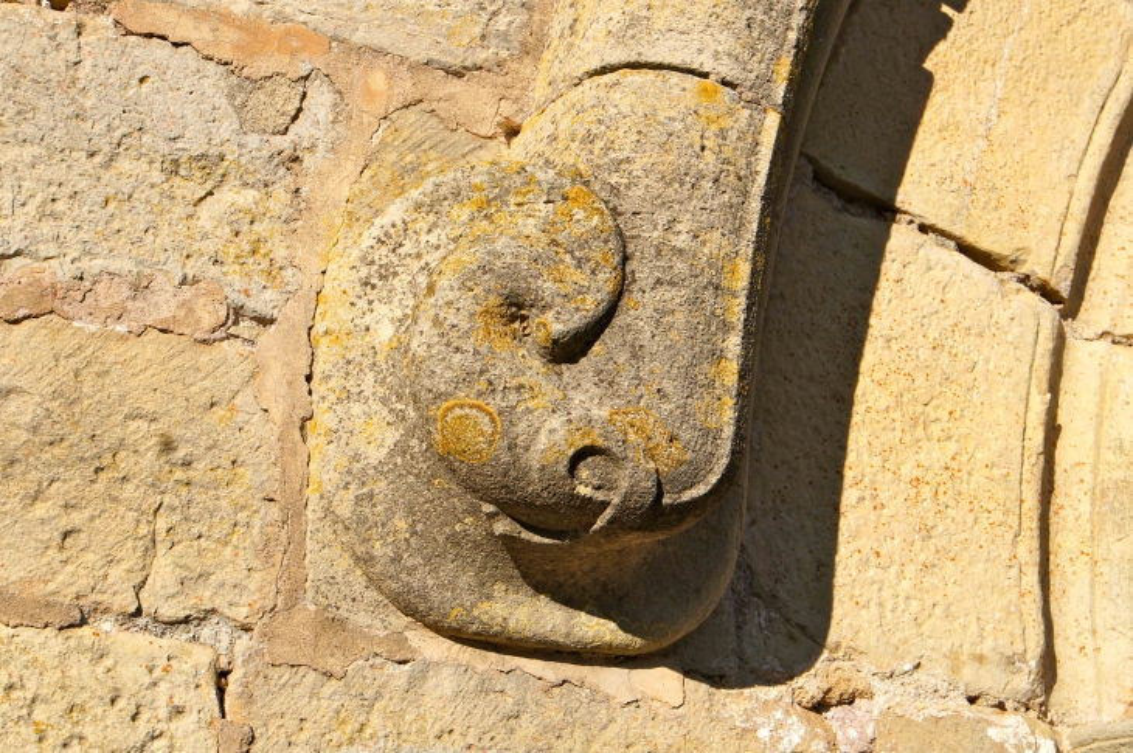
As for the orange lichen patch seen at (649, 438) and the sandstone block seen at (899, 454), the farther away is the sandstone block.
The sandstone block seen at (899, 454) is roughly 193 millimetres across.
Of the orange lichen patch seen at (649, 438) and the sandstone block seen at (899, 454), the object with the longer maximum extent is the sandstone block.
